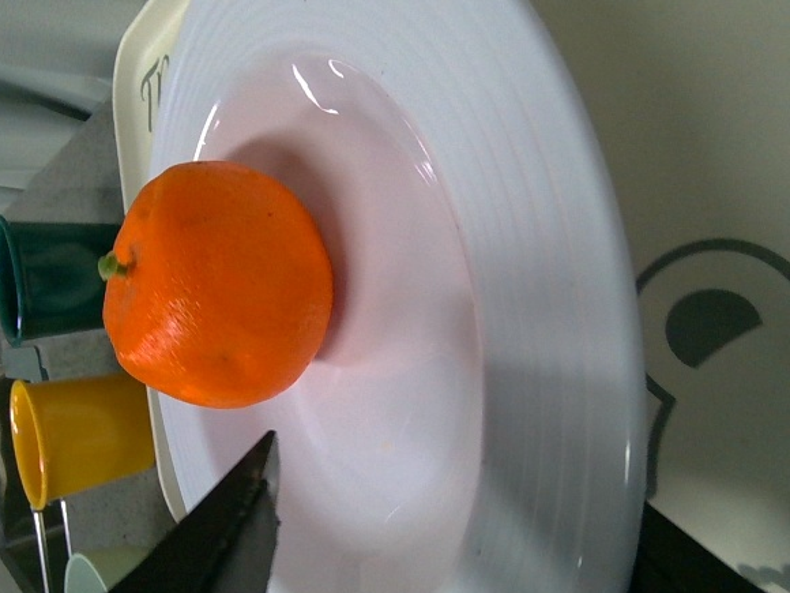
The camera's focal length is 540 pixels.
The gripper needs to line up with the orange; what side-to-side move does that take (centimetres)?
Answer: 4.5 centimetres left
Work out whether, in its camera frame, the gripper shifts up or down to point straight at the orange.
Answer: up
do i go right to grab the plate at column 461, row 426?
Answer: yes
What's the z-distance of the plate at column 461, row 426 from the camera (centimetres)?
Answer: 14.2 centimetres
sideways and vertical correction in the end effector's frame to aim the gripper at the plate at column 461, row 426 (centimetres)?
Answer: 2.0 centimetres right / 2.5 centimetres down
